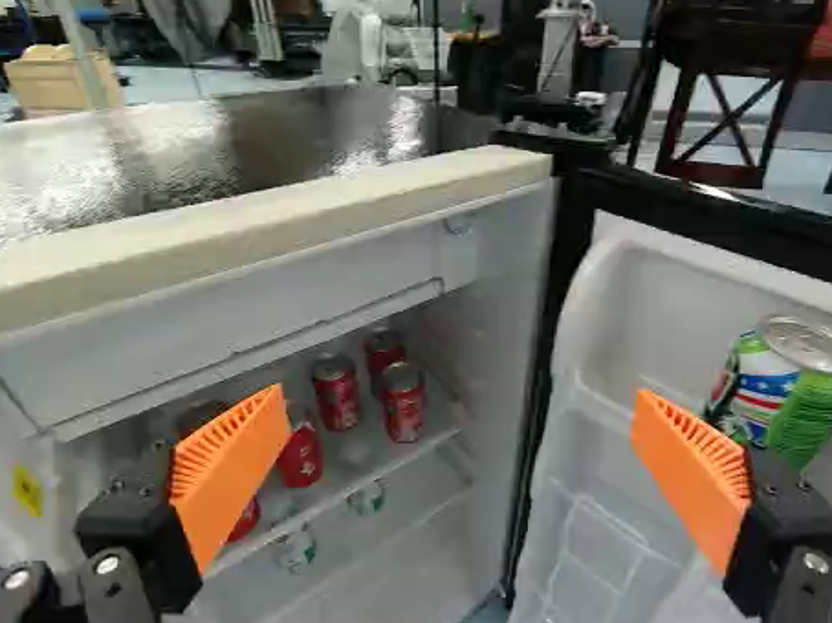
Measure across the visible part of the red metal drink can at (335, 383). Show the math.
Real size ≈ 11.2 cm
Opposite edges: (330, 353), (343, 431)
Size in the image = √((343 − 330)² + (431 − 353)²) = 79 px
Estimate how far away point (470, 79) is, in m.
2.535
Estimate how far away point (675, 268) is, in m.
0.317
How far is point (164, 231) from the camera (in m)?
0.229
